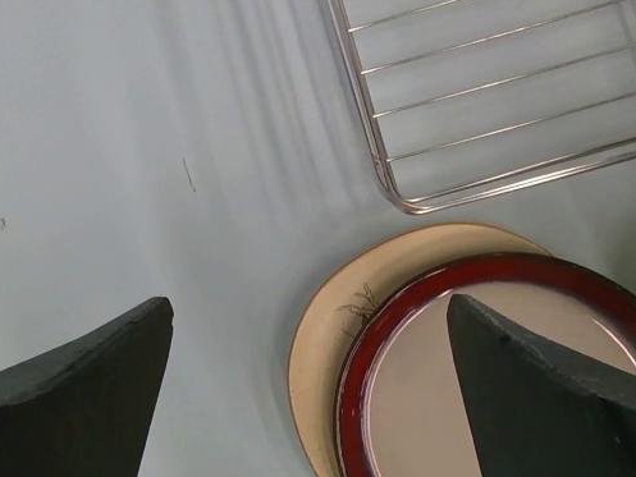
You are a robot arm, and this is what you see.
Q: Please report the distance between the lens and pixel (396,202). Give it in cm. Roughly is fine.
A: approx. 33 centimeters
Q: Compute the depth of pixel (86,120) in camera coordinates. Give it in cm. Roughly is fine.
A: approx. 35 centimeters
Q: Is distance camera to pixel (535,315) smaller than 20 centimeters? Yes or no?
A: no
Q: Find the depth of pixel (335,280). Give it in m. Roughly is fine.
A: approx. 0.31 meters
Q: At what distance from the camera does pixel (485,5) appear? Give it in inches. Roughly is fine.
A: approx. 13 inches
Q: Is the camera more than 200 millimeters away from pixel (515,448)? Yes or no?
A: no
